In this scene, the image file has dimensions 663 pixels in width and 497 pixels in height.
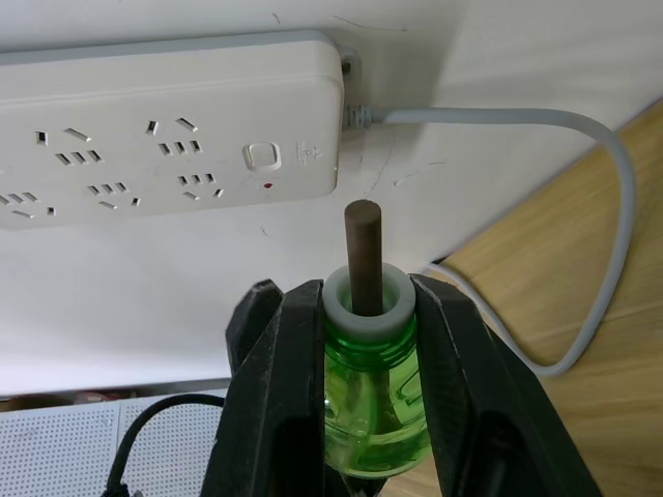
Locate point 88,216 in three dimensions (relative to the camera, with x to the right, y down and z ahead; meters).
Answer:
(-0.128, -0.018, 0.208)

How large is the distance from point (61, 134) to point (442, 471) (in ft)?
0.552

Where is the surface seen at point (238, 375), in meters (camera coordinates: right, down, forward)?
(-0.016, 0.021, 0.068)

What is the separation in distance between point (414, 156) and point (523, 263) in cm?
13.8

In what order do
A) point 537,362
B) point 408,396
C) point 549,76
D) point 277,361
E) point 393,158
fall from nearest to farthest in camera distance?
1. point 277,361
2. point 408,396
3. point 549,76
4. point 393,158
5. point 537,362

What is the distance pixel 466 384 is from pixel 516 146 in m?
0.231

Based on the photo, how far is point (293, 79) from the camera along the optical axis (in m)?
0.143

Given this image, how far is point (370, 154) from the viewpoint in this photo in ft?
0.801

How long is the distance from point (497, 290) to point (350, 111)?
0.754 feet

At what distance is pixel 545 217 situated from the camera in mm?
298

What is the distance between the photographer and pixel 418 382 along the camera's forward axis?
3.79 inches

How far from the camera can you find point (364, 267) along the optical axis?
84 mm

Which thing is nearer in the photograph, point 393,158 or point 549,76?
point 549,76

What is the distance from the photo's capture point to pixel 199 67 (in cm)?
14.0

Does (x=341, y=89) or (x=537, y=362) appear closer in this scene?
(x=341, y=89)

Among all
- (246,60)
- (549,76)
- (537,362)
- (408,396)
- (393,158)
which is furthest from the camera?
(537,362)

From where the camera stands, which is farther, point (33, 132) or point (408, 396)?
point (33, 132)

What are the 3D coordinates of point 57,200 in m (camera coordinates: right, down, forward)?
(-0.133, -0.025, 0.191)

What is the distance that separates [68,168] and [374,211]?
0.155m

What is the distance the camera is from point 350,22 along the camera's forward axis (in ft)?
0.492

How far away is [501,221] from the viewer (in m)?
0.346

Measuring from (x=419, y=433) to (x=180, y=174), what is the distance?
0.483 feet

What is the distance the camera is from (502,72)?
19.4 cm
